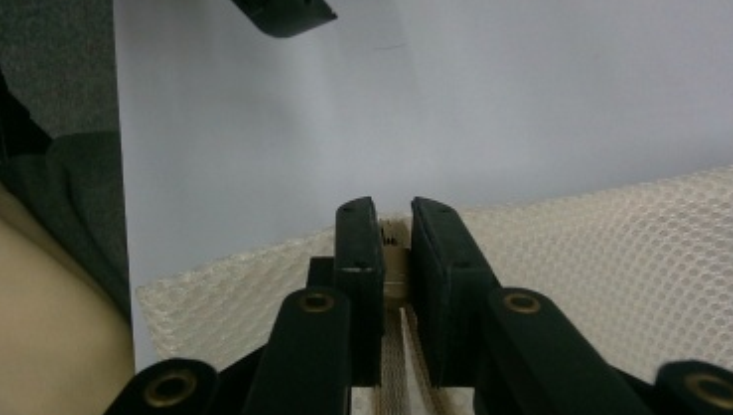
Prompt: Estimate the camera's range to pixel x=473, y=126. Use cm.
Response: 17.8 cm

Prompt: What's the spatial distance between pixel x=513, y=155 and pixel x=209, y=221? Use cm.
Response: 12.3 cm

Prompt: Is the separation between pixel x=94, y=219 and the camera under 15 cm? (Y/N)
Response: N

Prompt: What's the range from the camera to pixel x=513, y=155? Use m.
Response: 0.175 m

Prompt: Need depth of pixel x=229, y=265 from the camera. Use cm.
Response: 15.3 cm

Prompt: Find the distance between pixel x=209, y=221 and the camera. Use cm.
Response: 16.6 cm

